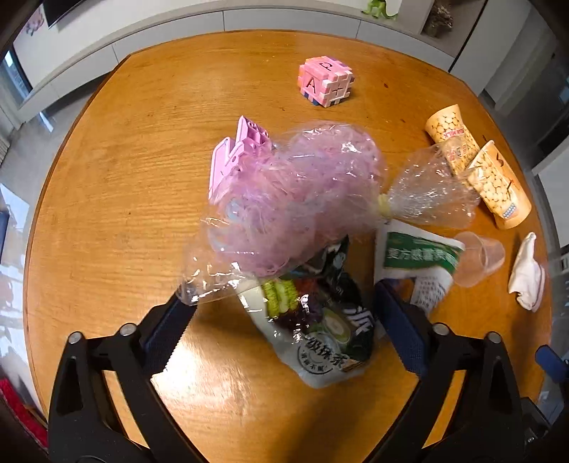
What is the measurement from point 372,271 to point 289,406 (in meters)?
0.101

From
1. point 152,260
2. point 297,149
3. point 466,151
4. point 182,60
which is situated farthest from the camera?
point 182,60

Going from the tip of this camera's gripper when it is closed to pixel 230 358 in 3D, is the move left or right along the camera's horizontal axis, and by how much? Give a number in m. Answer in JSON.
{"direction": "left", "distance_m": 0.031}

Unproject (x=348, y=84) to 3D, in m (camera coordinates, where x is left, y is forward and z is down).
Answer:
(-0.059, 0.167, -0.134)

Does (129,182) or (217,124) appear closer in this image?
(129,182)

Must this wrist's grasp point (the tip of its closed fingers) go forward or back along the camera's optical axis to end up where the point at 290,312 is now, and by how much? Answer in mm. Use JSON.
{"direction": "back", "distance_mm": 25}

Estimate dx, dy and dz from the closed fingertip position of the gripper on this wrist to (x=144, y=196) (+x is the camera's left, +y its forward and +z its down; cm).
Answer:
(10.6, 1.0, -5.8)

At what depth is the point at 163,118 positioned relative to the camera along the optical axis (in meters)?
0.169

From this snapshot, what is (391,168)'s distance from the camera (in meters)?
0.163

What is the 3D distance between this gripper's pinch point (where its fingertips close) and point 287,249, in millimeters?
54

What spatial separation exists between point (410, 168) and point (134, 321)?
0.194 meters

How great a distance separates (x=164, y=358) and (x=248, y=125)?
12.8 centimetres

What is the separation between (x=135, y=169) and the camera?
14.8 centimetres

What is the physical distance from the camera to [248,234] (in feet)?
0.270

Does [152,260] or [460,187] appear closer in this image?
[460,187]

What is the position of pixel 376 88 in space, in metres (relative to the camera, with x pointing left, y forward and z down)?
(-0.109, 0.209, -0.167)

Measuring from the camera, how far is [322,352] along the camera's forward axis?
0.331 feet

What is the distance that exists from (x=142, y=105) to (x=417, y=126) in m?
0.305

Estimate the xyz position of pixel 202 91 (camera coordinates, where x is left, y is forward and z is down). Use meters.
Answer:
(0.086, 0.185, -0.142)

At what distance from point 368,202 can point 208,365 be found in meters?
0.126

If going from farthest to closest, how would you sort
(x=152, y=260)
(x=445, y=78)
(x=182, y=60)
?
1. (x=445, y=78)
2. (x=182, y=60)
3. (x=152, y=260)

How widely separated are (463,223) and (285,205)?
11.5 cm

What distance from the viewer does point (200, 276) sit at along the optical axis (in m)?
0.084

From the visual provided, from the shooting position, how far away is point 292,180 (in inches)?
3.48

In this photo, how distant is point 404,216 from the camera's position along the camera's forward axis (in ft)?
0.339

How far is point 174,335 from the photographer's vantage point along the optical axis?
0.264ft

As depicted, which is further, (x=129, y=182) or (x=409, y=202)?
(x=129, y=182)
